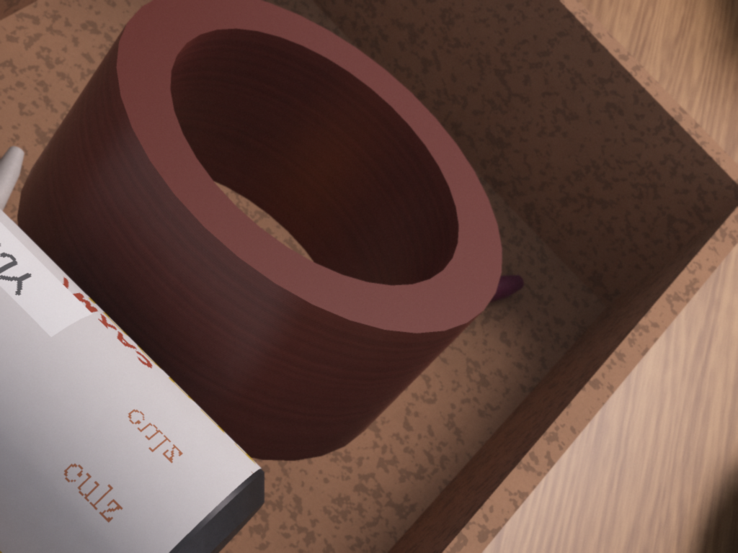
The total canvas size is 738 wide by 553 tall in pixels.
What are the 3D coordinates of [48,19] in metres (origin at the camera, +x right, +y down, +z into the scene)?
(-0.095, -0.076, 0.441)

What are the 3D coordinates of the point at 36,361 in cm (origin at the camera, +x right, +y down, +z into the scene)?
(-5.9, 1.5, 26.5)

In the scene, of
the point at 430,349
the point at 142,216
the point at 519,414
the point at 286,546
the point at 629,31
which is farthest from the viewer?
the point at 629,31

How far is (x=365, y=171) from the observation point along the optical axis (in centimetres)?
37.3

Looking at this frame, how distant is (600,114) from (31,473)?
0.812ft

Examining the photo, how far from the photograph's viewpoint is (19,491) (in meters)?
0.259

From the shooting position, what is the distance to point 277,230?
44.2cm

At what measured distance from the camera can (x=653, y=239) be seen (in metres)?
0.465

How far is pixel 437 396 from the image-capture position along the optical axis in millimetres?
440

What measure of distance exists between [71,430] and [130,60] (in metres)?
0.088

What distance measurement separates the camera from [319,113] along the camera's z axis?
37.0 centimetres

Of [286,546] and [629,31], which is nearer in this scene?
[286,546]

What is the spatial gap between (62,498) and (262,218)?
193 mm

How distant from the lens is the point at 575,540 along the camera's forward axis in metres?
0.442

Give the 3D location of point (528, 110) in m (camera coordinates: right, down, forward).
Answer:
(0.050, -0.052, 0.468)

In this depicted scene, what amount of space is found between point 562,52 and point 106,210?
19.1cm

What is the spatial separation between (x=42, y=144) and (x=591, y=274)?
0.599 feet

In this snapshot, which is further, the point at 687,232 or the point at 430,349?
the point at 687,232

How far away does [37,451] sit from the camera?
0.851ft

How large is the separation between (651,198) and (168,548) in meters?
0.244

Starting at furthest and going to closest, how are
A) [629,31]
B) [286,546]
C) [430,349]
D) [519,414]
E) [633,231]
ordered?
[629,31], [633,231], [519,414], [286,546], [430,349]

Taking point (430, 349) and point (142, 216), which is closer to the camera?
point (142, 216)

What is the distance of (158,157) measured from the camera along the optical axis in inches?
11.64
